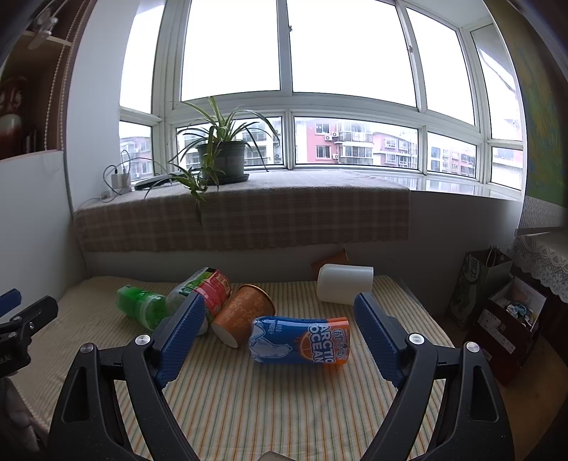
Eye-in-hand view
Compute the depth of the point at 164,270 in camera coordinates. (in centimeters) 49.2 centimeters
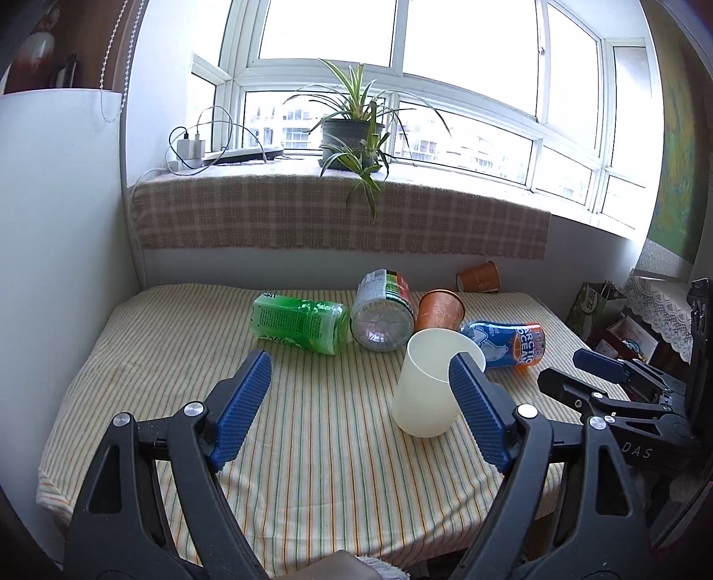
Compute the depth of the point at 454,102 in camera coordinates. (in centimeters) 102.2 centimeters
